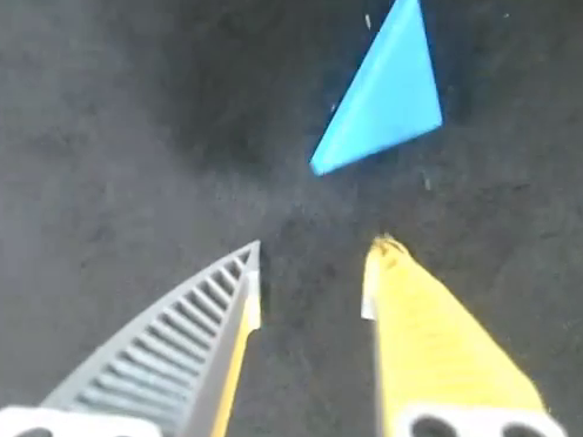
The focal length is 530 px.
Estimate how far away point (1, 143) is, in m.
0.122
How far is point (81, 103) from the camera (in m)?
0.122
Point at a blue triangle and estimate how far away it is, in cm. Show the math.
Position in the image: (383, 94)
Opposite edges: (354, 76), (442, 123)
Span in pixels = sqrt((442 - 354)**2 + (123 - 76)**2) = 100 px
Actual span ~ 2.7 cm
Distance from the camera = focal length * actual span / span in pixels = 530 * 2.7 / 100 = 14.3 cm
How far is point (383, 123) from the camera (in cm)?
13.6
